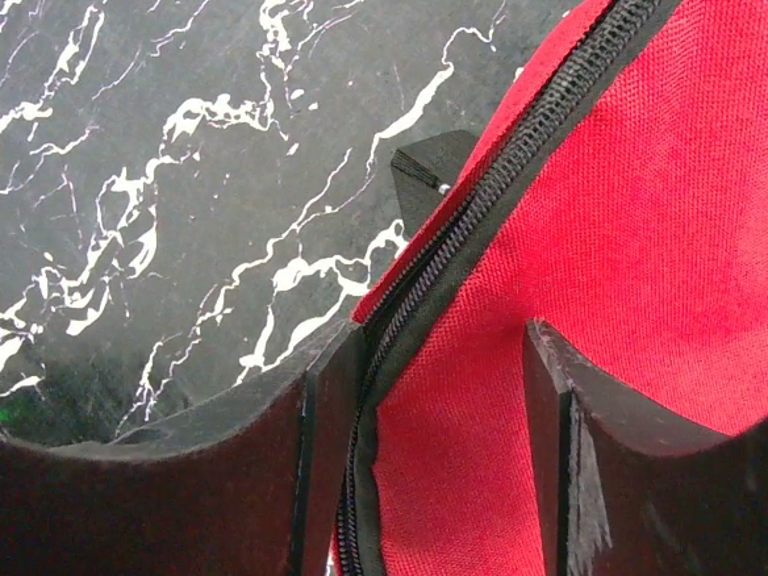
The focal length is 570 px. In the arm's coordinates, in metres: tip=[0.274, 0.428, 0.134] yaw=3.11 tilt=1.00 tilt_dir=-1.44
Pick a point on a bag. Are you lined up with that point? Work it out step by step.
Bag: pixel (737, 195)
Going straight down, the gripper lands at: (439, 333)
Gap right in the picture ≈ 0.081 m
Gap up in the picture ≈ 0.040 m
Picture right, in the arm's axes = (cos(yaw), sin(yaw)) = (cos(3.11), sin(3.11)) = (-1.000, 0.032)
Picture up, in the arm's axes = (-sin(yaw), cos(yaw)) = (-0.032, -1.000)
Move = gap right * picture right + gap up * picture up = 0.081 * (-1.000, 0.032) + 0.040 * (-0.032, -1.000) = (-0.082, -0.037) m
New position = tip + move = (0.274, 0.428) + (-0.082, -0.037) = (0.192, 0.391) m
Distance to move = sqrt((-0.082)^2 + (-0.037)^2) = 0.090 m
Lined up (within 0.02 m)? 0.090 >= 0.02, so no
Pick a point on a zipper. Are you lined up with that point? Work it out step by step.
Zipper: pixel (605, 42)
Going straight down, the gripper lands at: (439, 333)
Gap right in the picture ≈ 0.044 m
Gap up in the picture ≈ 0.060 m
Picture right, in the arm's axes = (cos(yaw), sin(yaw)) = (cos(3.11), sin(3.11)) = (-1.000, 0.032)
Picture up, in the arm's axes = (-sin(yaw), cos(yaw)) = (-0.032, -1.000)
Move = gap right * picture right + gap up * picture up = 0.044 * (-1.000, 0.032) + 0.060 * (-0.032, -1.000) = (-0.046, -0.059) m
New position = tip + move = (0.274, 0.428) + (-0.046, -0.059) = (0.228, 0.369) m
Distance to move = sqrt((-0.046)^2 + (-0.059)^2) = 0.075 m
Lined up (within 0.02 m)? 0.075 >= 0.02, so no
